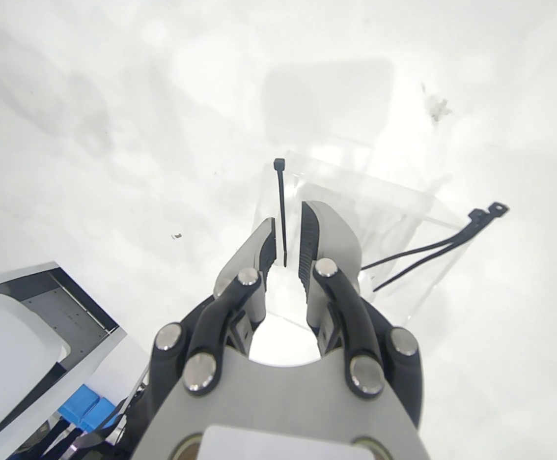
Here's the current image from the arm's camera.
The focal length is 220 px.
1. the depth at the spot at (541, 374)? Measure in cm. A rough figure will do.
~14 centimeters
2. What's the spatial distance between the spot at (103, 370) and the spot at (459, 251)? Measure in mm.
~3496 millimeters
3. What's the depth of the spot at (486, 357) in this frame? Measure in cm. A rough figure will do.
~15 centimeters
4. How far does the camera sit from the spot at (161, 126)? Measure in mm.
~156 millimeters
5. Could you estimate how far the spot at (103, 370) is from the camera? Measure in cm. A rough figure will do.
~256 centimeters
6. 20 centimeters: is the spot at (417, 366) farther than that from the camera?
No
